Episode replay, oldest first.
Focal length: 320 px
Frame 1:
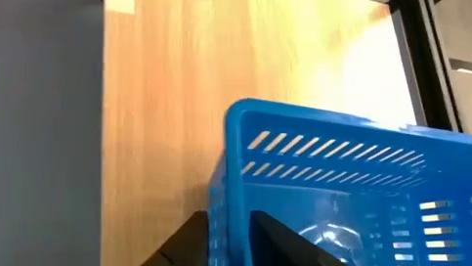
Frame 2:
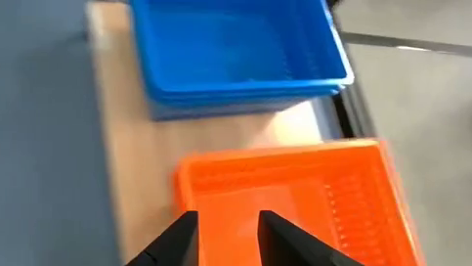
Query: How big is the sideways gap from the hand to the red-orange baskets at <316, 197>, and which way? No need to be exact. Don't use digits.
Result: eighty millimetres to the right
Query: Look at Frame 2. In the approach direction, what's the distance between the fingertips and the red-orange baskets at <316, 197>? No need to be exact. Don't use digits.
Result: one hundred forty-four millimetres
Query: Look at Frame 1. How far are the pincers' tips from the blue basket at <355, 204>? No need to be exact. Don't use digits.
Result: one hundred one millimetres
